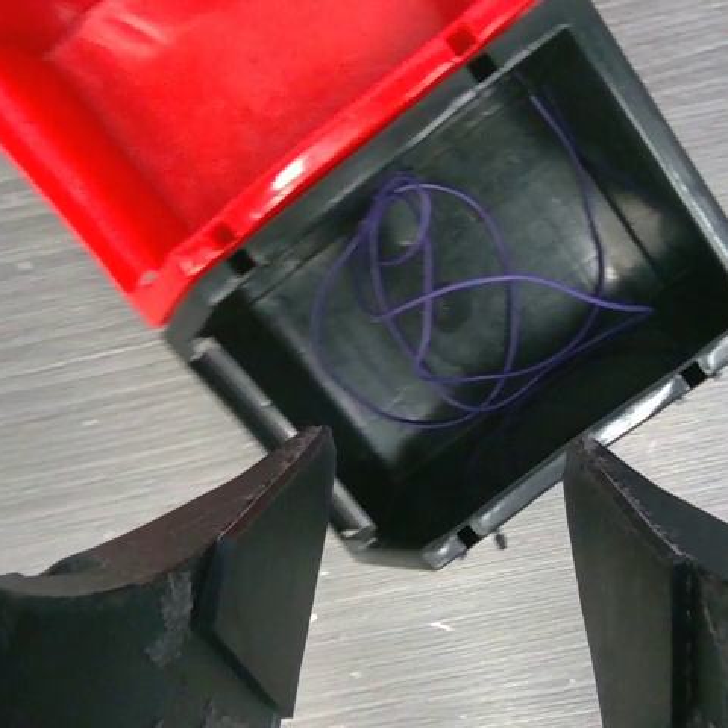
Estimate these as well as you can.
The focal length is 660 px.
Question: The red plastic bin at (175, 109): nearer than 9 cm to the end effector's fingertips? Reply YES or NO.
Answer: NO

